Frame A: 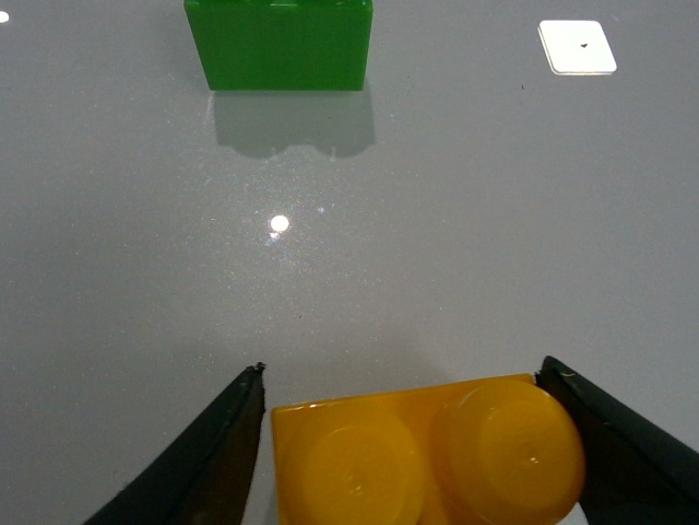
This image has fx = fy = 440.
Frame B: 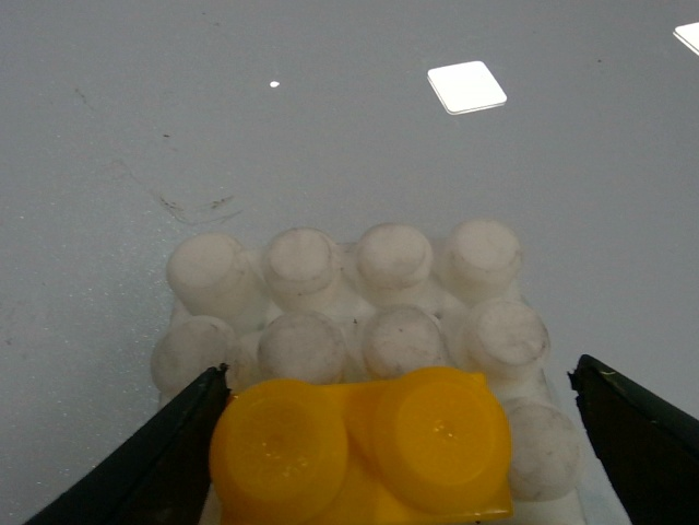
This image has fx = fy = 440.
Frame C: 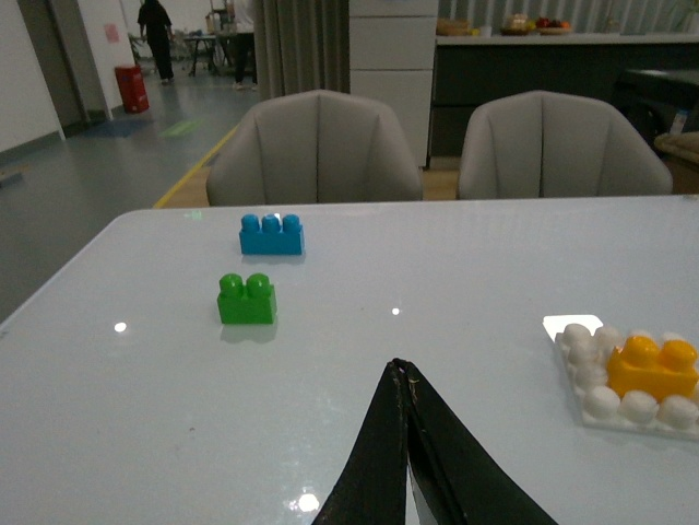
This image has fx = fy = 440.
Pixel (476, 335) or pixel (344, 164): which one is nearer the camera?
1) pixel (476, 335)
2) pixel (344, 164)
1
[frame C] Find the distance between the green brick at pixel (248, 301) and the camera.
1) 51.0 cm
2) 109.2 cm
1
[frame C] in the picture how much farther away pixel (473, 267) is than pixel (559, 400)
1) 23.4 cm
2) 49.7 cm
1
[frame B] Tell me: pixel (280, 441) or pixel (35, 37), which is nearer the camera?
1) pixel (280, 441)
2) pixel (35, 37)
1
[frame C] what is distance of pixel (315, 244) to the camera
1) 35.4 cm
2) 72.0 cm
2
